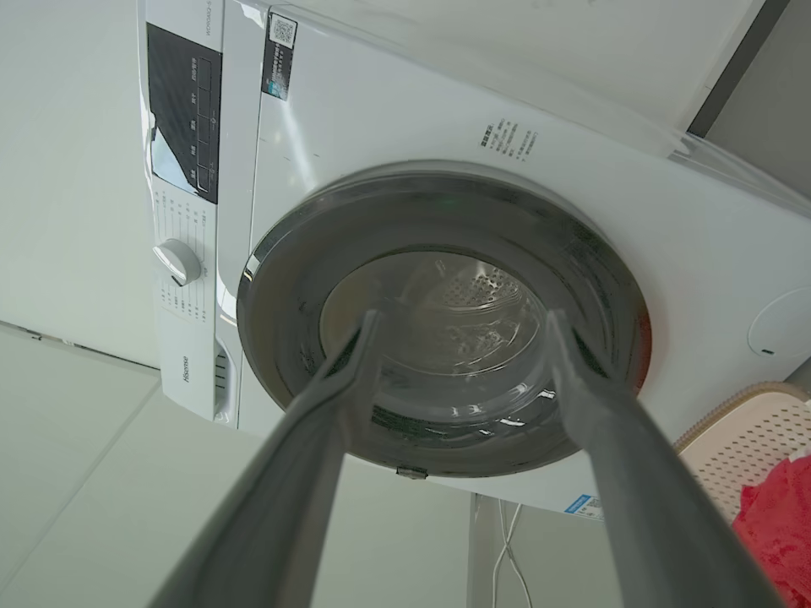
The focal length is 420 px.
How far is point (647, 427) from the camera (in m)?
0.07
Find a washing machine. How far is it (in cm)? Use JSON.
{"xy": [378, 182], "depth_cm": 36.8}
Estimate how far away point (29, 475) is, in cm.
102.9
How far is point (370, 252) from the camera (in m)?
0.44
